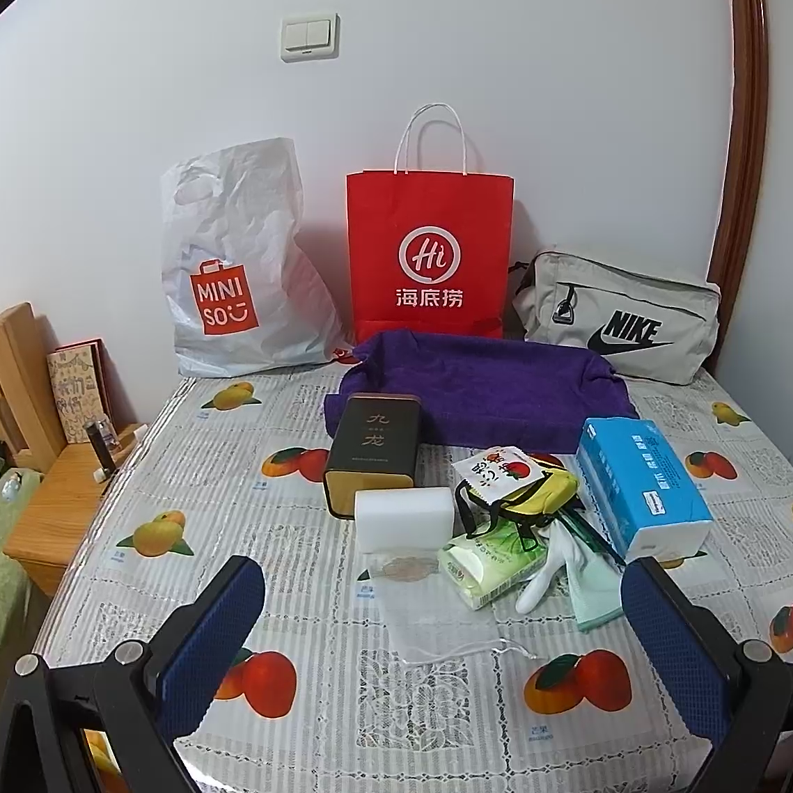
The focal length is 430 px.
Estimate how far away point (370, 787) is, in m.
0.203
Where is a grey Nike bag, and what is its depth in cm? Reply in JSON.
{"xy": [618, 316], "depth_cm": 59.6}
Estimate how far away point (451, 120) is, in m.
0.541
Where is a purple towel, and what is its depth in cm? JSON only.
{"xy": [479, 389], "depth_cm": 56.9}
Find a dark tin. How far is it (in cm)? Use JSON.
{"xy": [374, 452], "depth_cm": 37.0}
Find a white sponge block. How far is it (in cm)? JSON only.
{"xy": [405, 518], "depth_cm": 33.9}
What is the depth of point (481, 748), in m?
0.229
